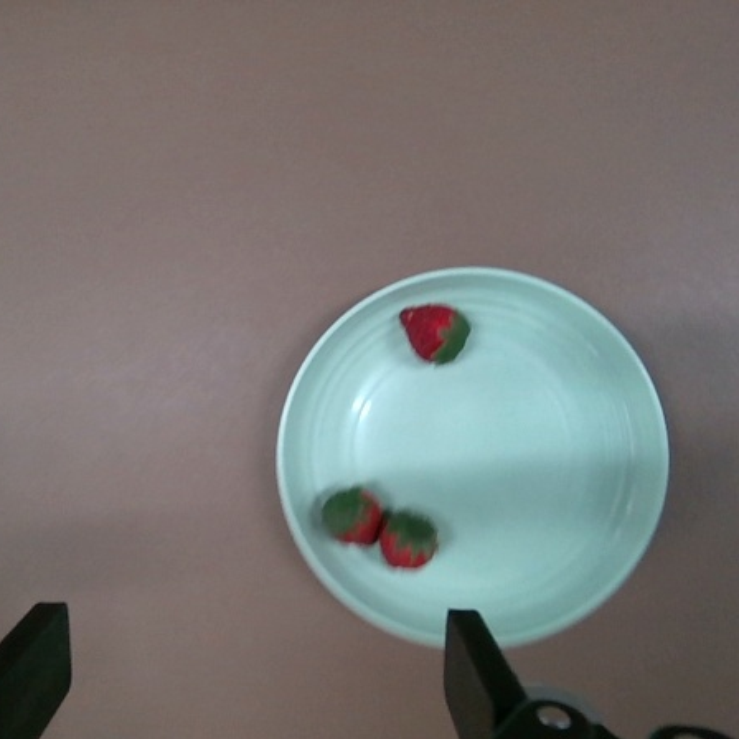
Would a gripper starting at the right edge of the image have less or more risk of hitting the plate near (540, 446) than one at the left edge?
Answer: More
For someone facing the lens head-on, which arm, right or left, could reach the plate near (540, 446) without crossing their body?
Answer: Left
